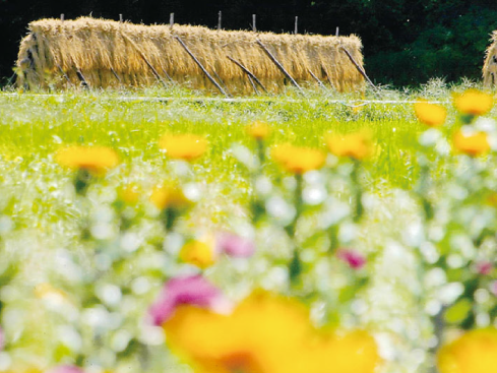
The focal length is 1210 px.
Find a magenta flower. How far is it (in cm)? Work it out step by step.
Position in the image: (186, 297)
Opposite edges: (148, 308), (221, 291)
Size in the image = sqrt((221 - 148)^2 + (308 - 291)^2) = 75 px
True size ≈ 6.5 cm
Distance from the camera = focal length * true size / size in the image = 1210 * 6.5 / 75 = 104.9 cm
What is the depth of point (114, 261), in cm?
145.6
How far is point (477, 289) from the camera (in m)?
1.534
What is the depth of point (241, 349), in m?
0.800
